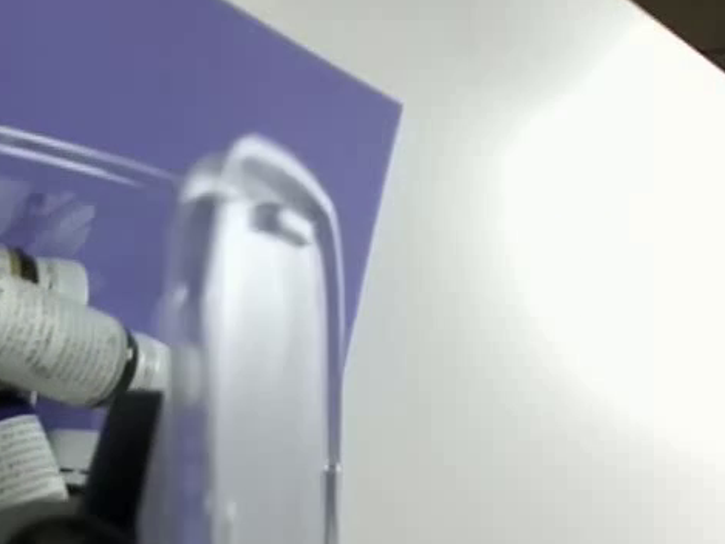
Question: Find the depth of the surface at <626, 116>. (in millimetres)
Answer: 469 millimetres

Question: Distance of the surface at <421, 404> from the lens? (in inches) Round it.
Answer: 15 inches

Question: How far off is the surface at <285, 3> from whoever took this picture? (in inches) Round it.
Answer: 14 inches

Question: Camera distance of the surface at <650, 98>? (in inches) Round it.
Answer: 19 inches

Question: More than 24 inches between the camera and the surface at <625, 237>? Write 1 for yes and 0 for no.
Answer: 0

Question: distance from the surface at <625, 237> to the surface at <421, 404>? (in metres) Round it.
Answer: 0.13 metres

